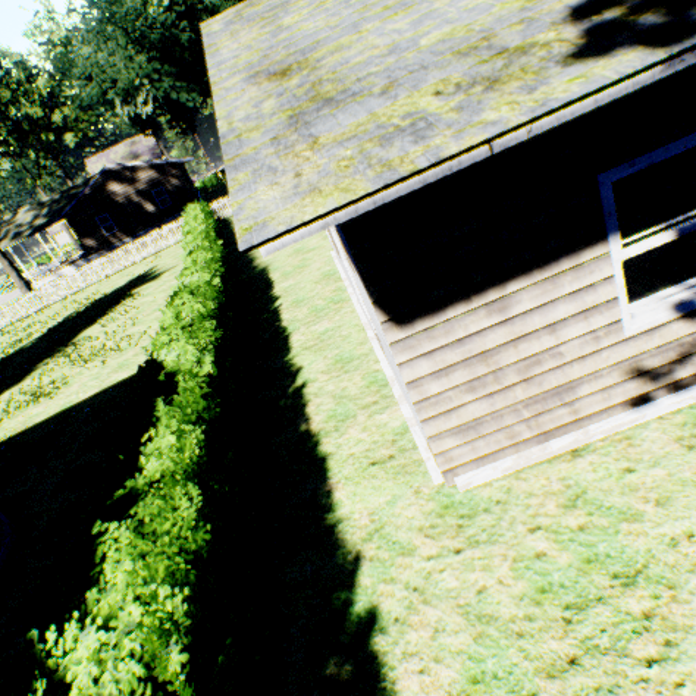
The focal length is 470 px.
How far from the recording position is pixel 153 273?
24.3 m

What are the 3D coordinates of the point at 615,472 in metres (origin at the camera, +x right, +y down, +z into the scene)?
(2.54, 1.17, 4.80)

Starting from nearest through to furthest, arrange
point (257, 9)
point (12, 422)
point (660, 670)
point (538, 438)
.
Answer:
point (660, 670) → point (538, 438) → point (257, 9) → point (12, 422)

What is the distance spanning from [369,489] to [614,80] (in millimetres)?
4641

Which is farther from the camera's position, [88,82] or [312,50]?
[88,82]

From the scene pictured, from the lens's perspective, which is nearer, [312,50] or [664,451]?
[312,50]

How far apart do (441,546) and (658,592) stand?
5.62ft

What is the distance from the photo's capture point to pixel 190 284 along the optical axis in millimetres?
10049

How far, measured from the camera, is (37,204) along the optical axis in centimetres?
3830

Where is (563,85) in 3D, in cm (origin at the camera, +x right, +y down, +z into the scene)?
(112, -138, 250)

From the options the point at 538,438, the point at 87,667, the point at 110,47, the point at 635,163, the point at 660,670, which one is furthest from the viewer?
the point at 110,47

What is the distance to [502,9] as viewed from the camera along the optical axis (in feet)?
11.3

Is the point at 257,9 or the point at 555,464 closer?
the point at 555,464

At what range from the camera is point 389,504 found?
5450mm

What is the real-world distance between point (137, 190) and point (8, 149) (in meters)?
26.4

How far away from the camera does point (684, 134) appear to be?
393 centimetres

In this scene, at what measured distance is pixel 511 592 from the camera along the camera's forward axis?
420cm

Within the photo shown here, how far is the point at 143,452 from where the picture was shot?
4961 mm

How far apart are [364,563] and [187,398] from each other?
9.19ft

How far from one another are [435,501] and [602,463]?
1.69 metres

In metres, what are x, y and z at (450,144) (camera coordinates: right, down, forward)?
(0.53, -1.08, 2.48)

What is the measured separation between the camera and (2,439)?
39.1 feet

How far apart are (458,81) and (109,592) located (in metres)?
4.32
